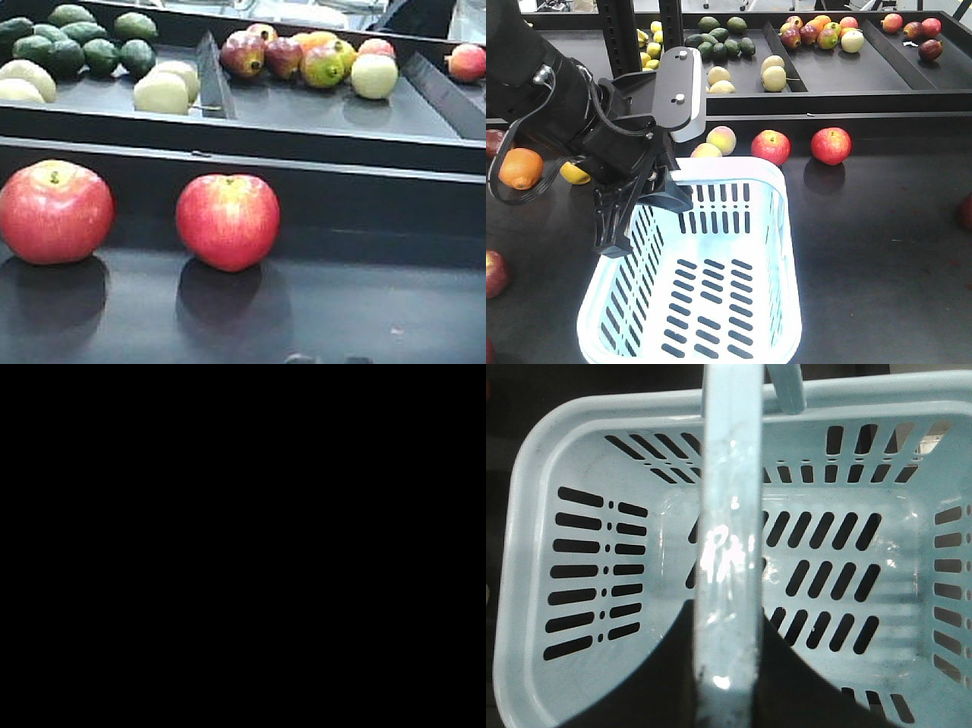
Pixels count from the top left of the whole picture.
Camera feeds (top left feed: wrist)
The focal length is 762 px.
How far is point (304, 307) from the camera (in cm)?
69.4
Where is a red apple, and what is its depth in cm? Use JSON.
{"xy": [54, 212], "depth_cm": 66.1}
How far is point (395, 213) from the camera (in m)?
0.86
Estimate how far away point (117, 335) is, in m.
0.61
